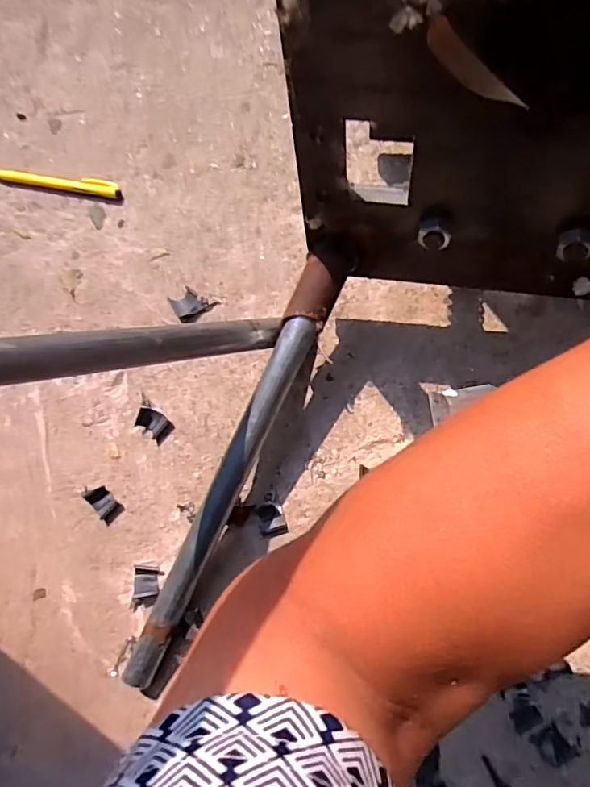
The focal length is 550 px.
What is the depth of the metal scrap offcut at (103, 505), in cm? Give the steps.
Endpoints: (84, 490), (113, 521)
True span ≈ 3.7 cm
Span in pixels = √((113 - 84)² + (521 - 490)²) = 42 px
Distance from the camera = focal length × true span / span in pixels = 550 × 3.7 / 42 = 48.5 cm
